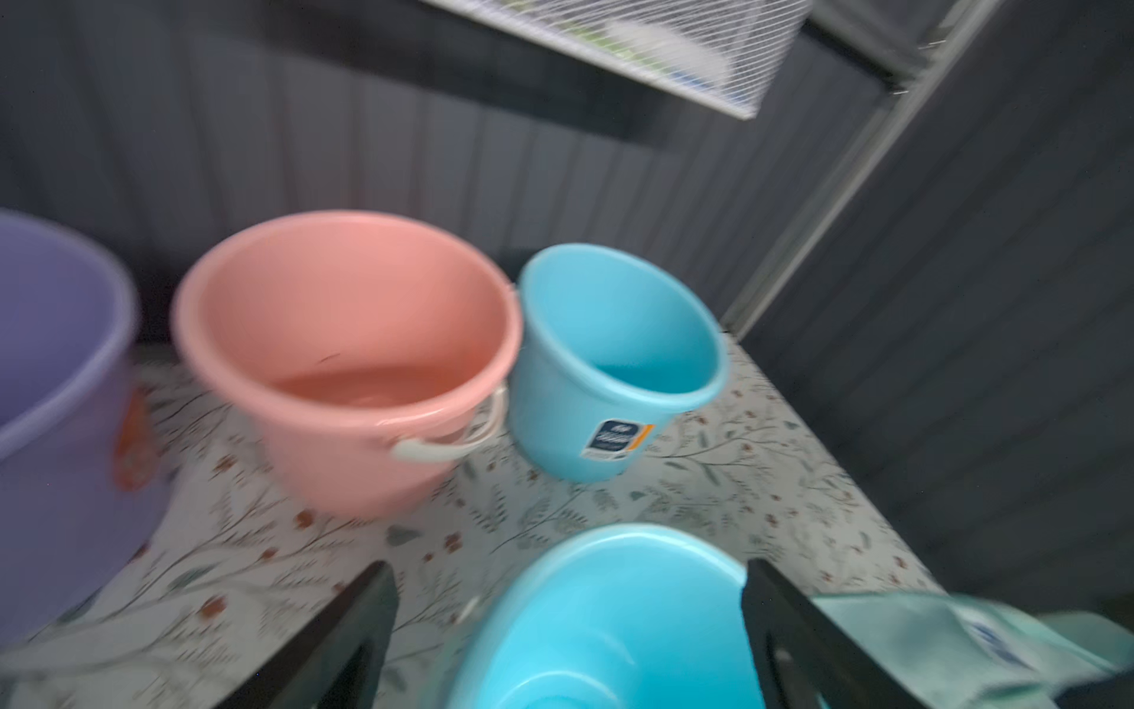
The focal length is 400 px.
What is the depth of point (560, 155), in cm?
44.6
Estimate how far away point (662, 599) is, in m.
0.250
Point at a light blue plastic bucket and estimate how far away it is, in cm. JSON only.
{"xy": [623, 358], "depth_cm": 49.8}
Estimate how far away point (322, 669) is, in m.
0.067
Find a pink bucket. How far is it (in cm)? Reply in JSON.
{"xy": [348, 318], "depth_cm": 37.7}
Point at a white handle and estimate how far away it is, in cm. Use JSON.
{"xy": [411, 449], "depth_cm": 23.7}
